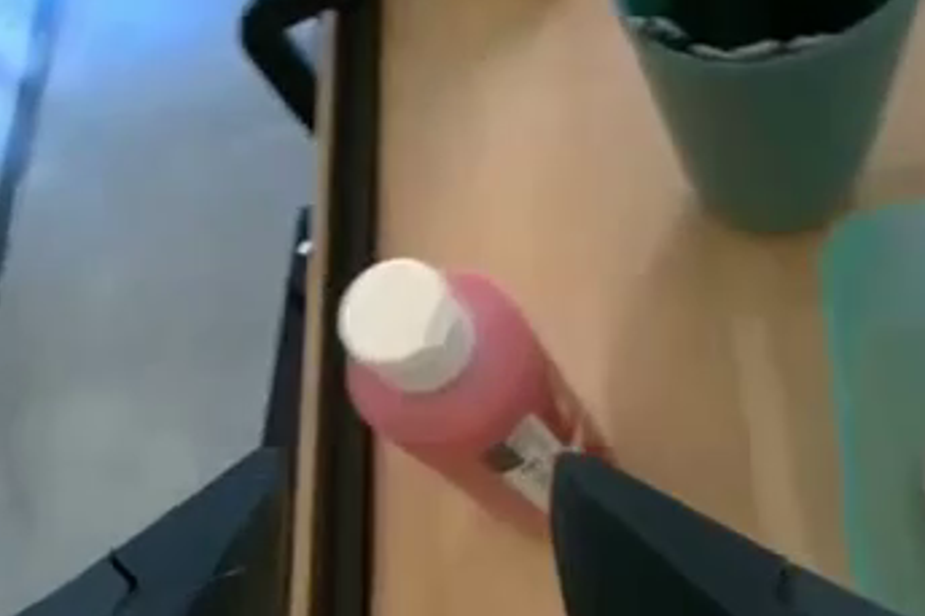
**Question:** With a dark bar growing down from the image's top, would the green cup stay uncovered longer than the pink bottle at (463, 396)?
**Answer:** No.

**Question:** Imagine a barrier running down the left edge of the frame. Which would be nearer to it sideways, the pink bottle at (463, 396) or the green cup?
**Answer:** The pink bottle.

**Question:** If a robot misplaced the pink bottle at (463, 396) onto the green cup's location, which direction in the image fixes it, right or left?
**Answer:** Left.

**Question:** If pixels are streamed from the bottom row upward, does the green cup arrive after the pink bottle at (463, 396)?
**Answer:** Yes.

